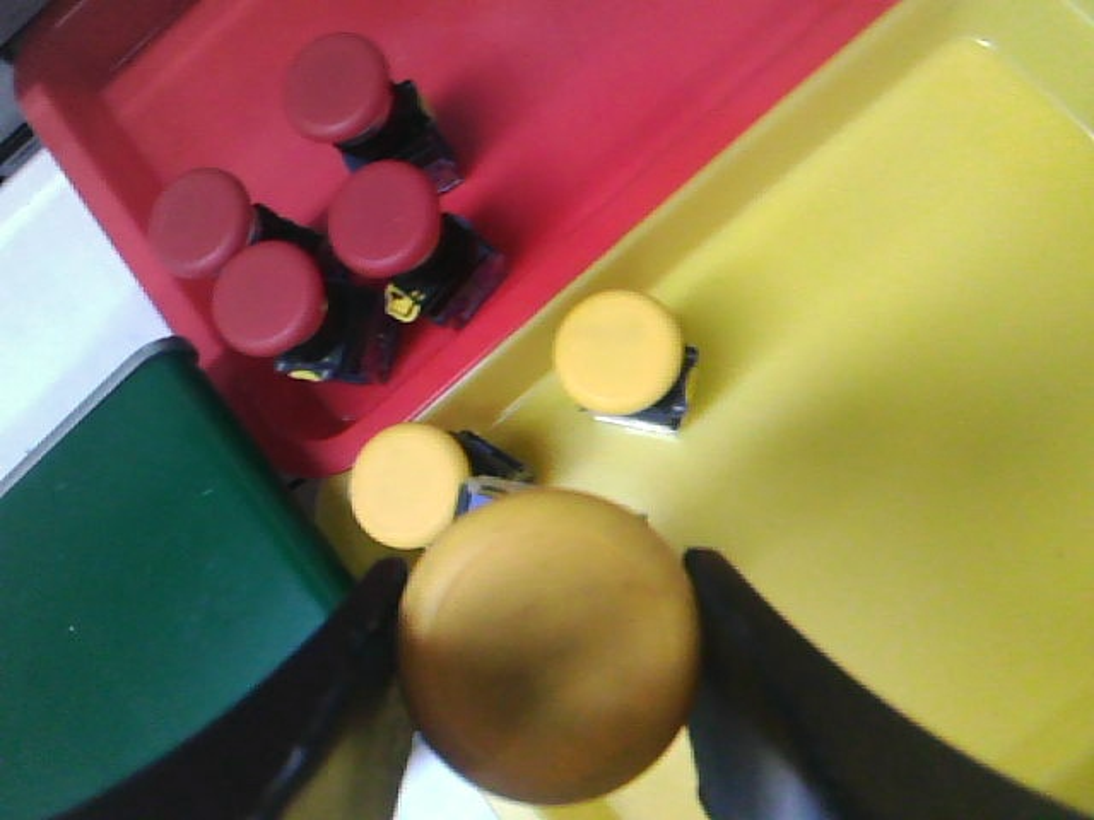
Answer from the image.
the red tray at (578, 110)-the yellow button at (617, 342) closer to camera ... the yellow button
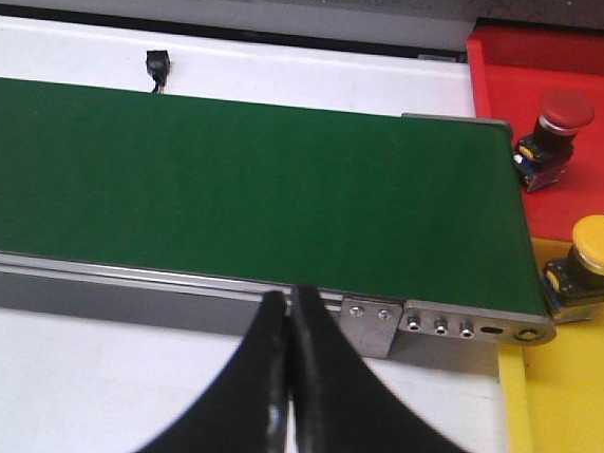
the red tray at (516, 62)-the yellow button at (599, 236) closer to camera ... the yellow button
